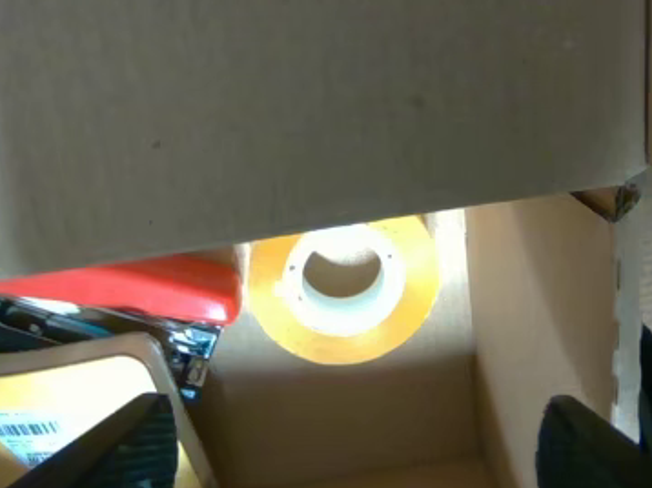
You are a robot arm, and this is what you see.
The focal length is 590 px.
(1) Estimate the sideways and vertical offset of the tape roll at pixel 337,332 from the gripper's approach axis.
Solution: 0.1 inches left; 1.5 inches down
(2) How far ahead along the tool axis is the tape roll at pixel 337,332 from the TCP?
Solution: 2.9 inches
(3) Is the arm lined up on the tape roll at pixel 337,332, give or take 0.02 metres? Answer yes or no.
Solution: no
